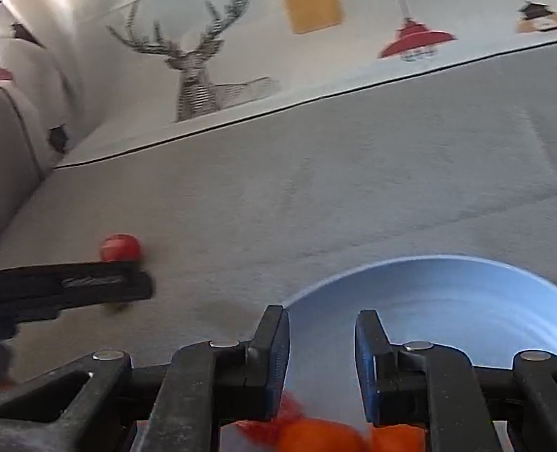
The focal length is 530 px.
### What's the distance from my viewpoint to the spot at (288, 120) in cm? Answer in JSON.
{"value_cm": 50.1}

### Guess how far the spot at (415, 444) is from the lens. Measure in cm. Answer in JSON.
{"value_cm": 19.3}

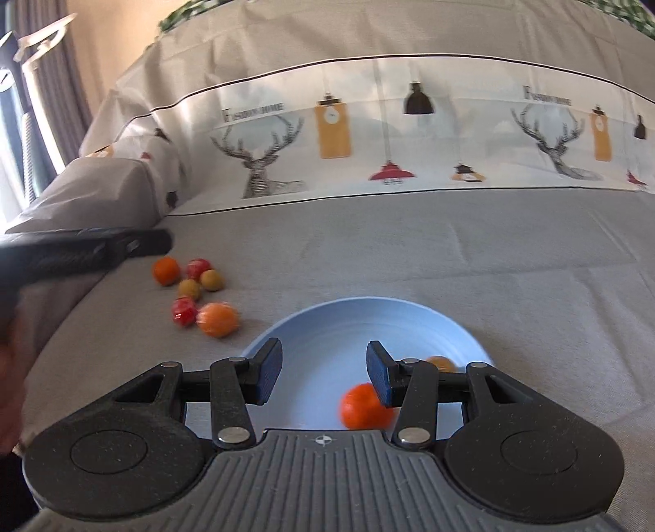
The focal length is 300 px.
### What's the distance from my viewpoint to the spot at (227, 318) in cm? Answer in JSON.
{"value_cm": 28.9}

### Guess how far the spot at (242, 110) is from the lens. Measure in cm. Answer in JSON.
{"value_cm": 54.7}

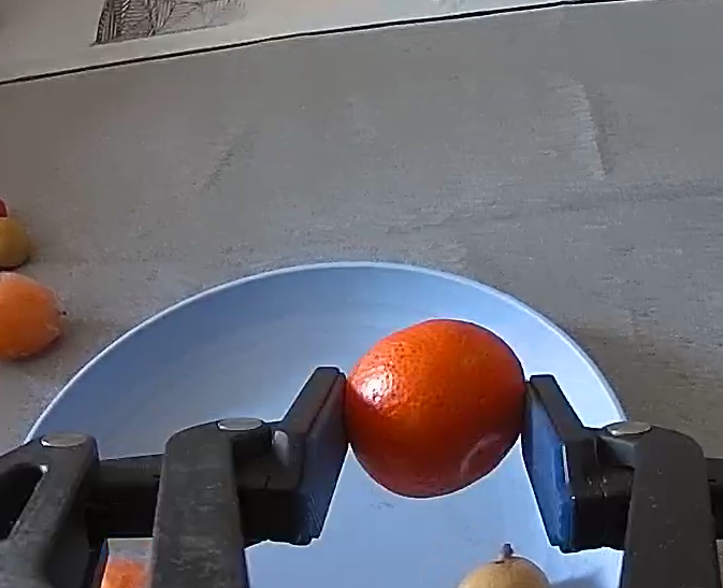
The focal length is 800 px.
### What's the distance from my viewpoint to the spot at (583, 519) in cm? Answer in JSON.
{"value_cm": 9.6}

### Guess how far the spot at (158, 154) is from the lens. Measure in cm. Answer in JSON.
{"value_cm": 44.3}

